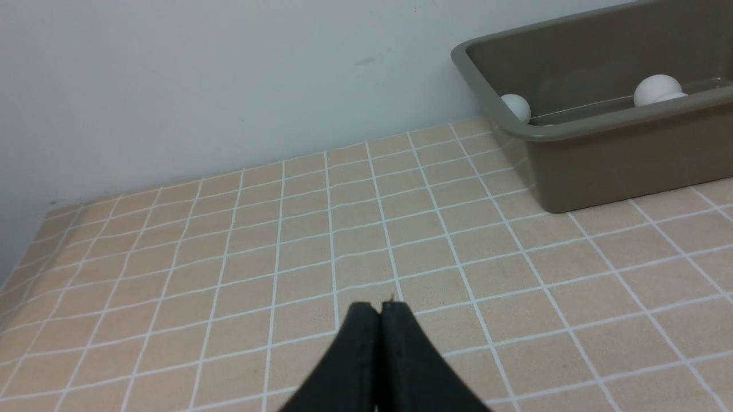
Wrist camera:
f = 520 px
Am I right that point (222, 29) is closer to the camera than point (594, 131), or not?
no

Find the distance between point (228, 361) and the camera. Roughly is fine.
348 millimetres

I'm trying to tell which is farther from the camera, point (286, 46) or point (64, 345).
point (286, 46)

